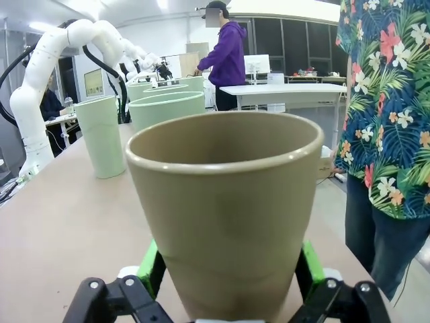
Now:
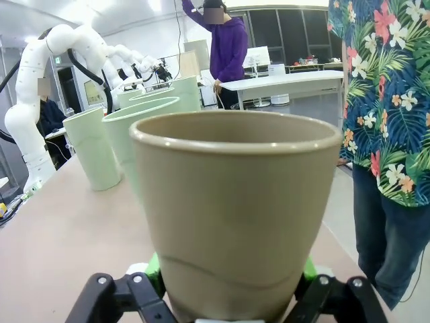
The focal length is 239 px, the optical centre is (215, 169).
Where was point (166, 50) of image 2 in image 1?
[168, 49]
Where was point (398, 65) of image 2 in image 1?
[398, 84]
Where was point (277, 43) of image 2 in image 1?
[279, 52]
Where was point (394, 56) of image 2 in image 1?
[395, 75]
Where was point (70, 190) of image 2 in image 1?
[71, 176]
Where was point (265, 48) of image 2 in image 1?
[266, 56]
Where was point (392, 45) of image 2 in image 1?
[395, 65]
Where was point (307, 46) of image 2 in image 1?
[308, 58]
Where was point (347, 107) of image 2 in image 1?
[346, 119]
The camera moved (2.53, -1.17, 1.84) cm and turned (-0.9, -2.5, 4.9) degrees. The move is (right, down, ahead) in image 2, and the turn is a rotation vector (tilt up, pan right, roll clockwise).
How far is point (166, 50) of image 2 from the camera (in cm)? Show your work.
Same point in image 1: (168, 49)
Lens distortion: too large to triangulate
Depth by eye: about 531.1 cm
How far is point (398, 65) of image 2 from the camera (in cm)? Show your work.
Same point in image 1: (398, 84)
Lens distortion: too large to triangulate
Depth by eye: about 28.6 cm
